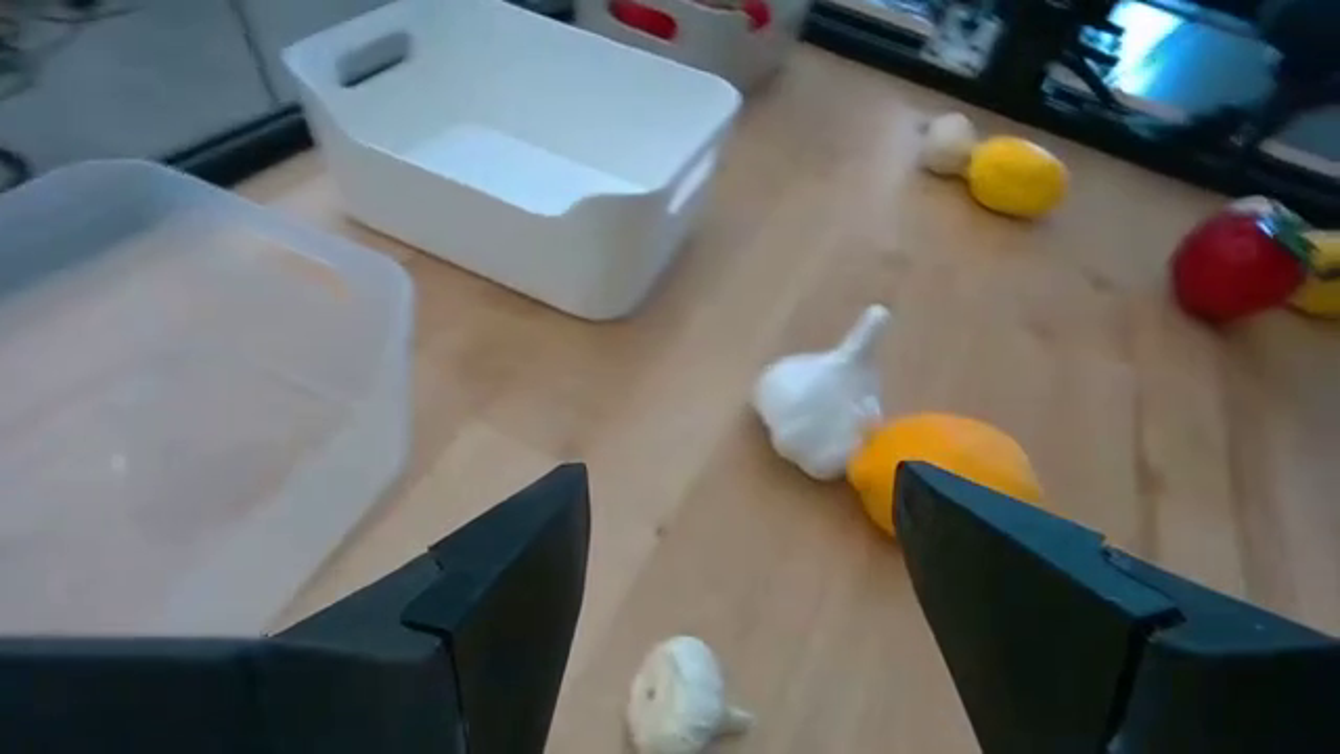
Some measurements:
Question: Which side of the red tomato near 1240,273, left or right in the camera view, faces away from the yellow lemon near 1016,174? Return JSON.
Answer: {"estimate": "right"}

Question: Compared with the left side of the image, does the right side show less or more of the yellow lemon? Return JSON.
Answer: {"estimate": "more"}

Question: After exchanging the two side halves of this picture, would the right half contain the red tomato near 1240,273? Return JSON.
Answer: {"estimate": "no"}

